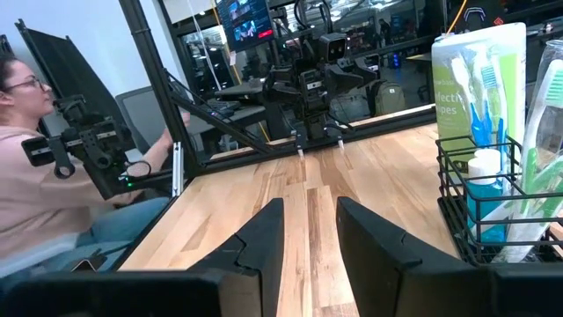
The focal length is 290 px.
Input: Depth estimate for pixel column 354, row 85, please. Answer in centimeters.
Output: Approx. 54.8 cm.
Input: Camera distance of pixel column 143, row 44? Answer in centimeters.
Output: Approx. 68.8 cm.
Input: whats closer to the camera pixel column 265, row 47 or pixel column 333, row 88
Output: Pixel column 333, row 88.
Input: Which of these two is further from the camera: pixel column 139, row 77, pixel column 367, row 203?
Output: Pixel column 139, row 77.
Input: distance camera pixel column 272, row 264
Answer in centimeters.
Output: Approx. 7.1 cm.
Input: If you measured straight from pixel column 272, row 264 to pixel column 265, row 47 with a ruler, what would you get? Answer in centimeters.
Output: Approx. 148.6 cm.
